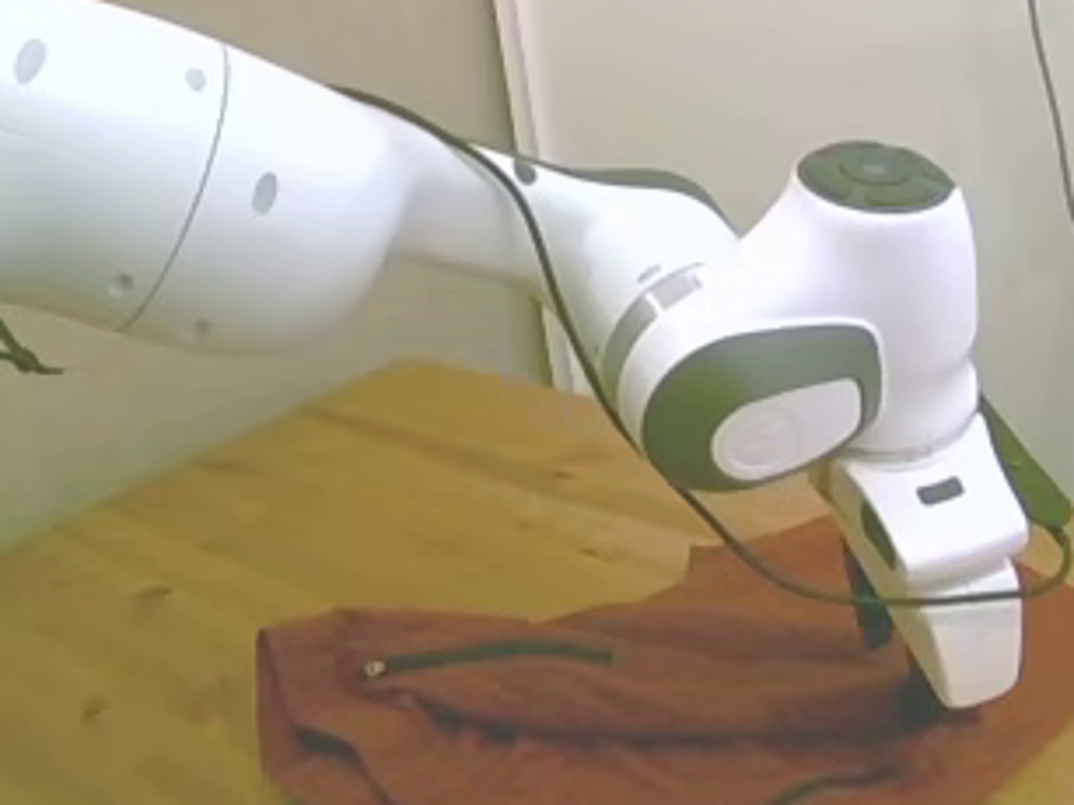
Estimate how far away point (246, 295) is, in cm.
45.4
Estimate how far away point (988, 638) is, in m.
0.624
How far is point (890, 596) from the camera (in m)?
0.695
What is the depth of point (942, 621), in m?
0.618
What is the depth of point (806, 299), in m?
0.576
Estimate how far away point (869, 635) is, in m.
0.804
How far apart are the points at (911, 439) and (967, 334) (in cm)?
5.6
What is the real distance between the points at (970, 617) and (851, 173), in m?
0.211
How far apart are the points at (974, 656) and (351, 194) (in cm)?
36.5
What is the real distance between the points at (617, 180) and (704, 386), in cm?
14.6
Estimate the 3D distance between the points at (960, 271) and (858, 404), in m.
0.073
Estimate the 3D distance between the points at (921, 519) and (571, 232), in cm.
20.7
